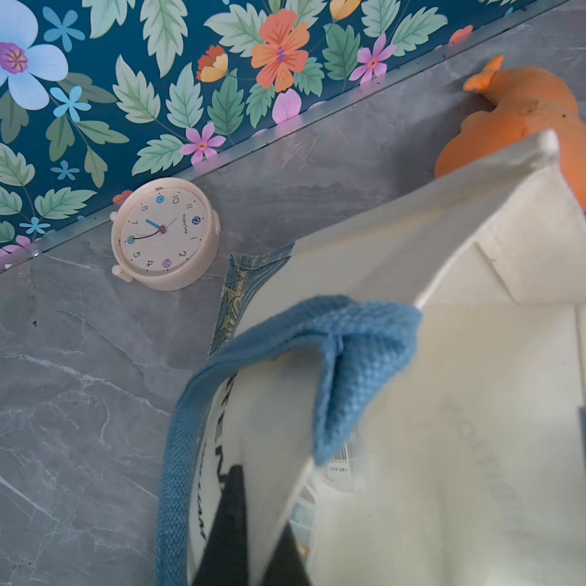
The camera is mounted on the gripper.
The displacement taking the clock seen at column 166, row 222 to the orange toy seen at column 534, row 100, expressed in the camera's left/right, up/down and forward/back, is 14in right, 3in up and 4in back.
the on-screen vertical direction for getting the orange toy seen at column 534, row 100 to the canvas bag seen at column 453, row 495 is down
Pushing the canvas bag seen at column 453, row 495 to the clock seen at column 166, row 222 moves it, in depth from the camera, farther
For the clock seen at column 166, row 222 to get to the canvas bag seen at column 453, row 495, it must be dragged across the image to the right.
